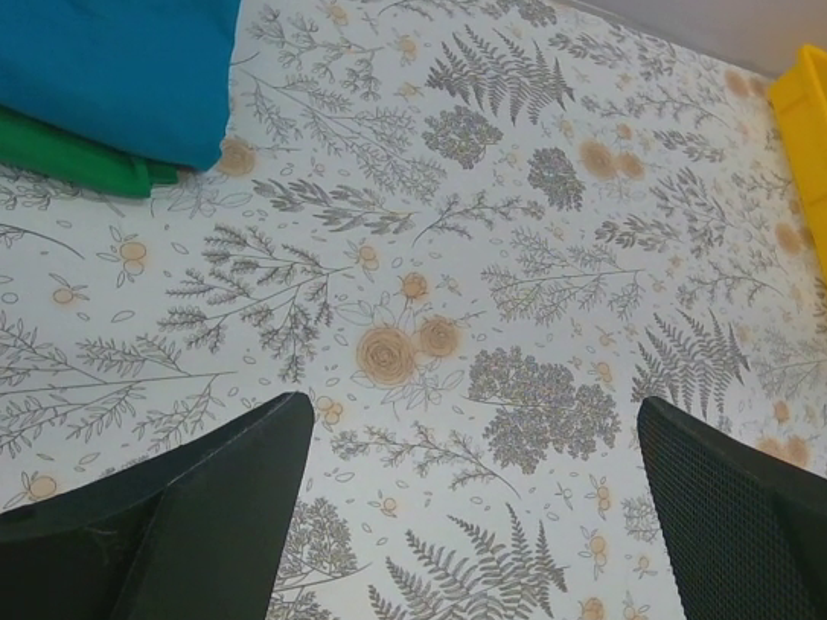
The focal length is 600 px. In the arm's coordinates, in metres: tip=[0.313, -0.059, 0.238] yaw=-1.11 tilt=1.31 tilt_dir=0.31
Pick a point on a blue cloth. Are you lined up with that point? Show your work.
Blue cloth: pixel (116, 51)
Where the gripper would land if it went straight down: (280, 500)
Error right in the picture ≈ -0.125 m
Error up in the picture ≈ 0.220 m
Picture right, in the arm's axes = (cos(yaw), sin(yaw)) = (cos(-1.11), sin(-1.11)) = (0.445, -0.896)
Picture up, in the arm's axes = (-sin(yaw), cos(yaw)) = (0.896, 0.445)
Move = error right × picture right + error up × picture up = -0.125 × (0.445, -0.896) + 0.220 × (0.896, 0.445) = (0.141, 0.210) m
Target = tip + move = (0.313, -0.059) + (0.141, 0.210) = (0.454, 0.151) m
Distance to move = √(0.141² + 0.210²) = 0.253 m
Lined up (within 0.02 m)? 0.253 ≥ 0.02, so no
